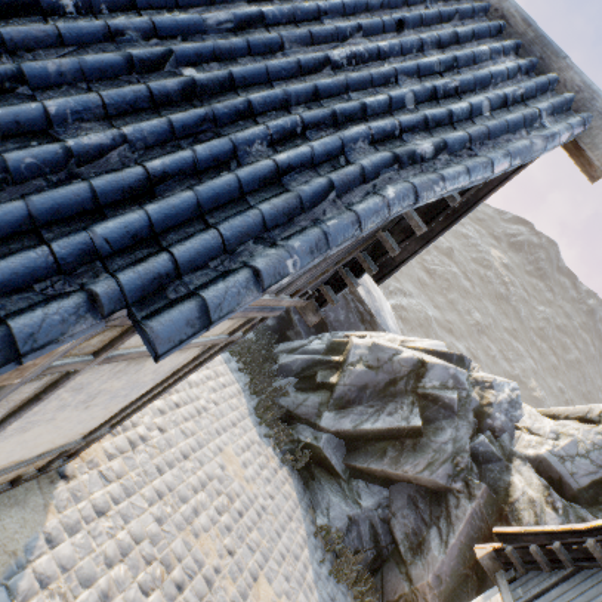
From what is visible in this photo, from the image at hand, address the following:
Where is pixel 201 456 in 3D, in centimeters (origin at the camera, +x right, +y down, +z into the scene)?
(-155, 243, 805)

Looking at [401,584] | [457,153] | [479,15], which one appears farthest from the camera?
[401,584]

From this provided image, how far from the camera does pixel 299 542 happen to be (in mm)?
9118

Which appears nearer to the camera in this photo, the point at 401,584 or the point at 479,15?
the point at 479,15

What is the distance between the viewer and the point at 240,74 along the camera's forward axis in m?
2.14

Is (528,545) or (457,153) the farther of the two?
(528,545)

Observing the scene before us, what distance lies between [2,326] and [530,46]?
3685 mm

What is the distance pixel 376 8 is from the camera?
110 inches

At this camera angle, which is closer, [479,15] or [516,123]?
[516,123]

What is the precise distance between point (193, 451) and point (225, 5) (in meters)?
6.88

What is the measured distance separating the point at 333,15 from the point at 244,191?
1482 mm

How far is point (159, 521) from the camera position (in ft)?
21.0

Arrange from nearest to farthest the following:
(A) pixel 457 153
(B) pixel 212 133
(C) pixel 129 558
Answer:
(B) pixel 212 133 < (A) pixel 457 153 < (C) pixel 129 558

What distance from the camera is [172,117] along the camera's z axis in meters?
1.90

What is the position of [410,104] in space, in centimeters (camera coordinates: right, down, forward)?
(62, -112, 254)

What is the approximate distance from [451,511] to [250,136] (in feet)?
33.8

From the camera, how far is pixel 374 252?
16.6ft

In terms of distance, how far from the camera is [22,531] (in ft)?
15.9

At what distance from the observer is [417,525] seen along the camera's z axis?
1054 centimetres

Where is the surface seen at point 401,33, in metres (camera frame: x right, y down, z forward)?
(0.64, -1.71, 2.81)

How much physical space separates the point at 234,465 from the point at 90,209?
25.4ft

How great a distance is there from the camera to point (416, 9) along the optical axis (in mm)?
2973

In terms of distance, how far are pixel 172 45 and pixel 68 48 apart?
435 mm
